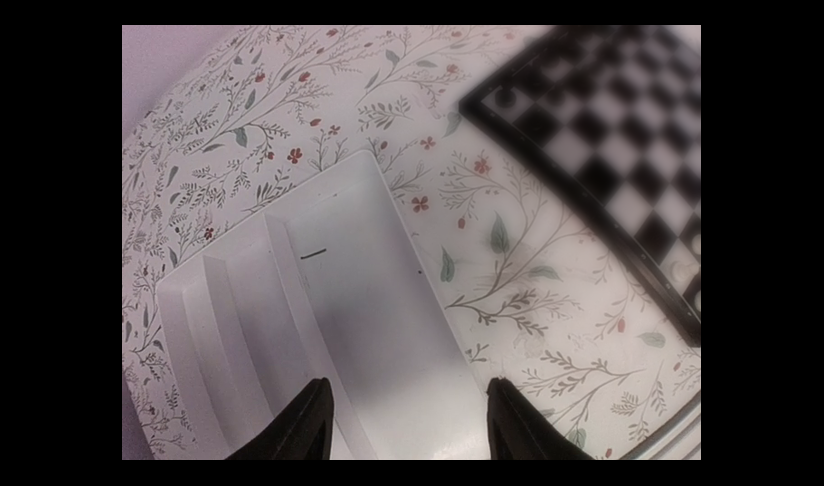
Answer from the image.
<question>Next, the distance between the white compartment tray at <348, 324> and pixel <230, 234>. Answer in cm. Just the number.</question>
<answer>13.1</answer>
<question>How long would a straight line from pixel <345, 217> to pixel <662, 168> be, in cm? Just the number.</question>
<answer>26.8</answer>
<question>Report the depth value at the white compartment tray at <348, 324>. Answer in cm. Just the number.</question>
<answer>22.9</answer>
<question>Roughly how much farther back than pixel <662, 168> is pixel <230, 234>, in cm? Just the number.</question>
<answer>5.1</answer>
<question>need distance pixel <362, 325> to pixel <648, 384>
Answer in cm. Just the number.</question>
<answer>23.4</answer>
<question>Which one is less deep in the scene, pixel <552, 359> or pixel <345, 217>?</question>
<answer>pixel <552, 359></answer>
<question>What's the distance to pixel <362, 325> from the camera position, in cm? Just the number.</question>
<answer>22.7</answer>
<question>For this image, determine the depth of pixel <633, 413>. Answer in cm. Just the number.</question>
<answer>16.9</answer>
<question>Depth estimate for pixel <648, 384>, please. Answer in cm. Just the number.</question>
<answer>17.1</answer>
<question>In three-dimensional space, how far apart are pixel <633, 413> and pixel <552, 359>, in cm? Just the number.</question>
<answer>9.0</answer>
